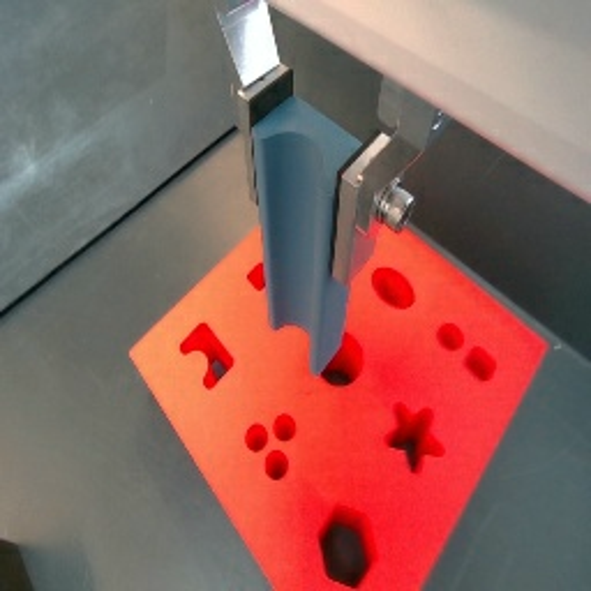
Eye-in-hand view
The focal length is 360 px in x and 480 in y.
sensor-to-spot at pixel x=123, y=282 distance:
37.0 cm
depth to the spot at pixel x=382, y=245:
31.3 cm
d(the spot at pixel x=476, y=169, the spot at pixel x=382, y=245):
9.7 cm
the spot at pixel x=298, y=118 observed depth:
12.7 cm
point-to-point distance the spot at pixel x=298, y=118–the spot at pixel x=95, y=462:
27.4 cm
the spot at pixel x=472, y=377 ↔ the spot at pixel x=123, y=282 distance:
32.7 cm
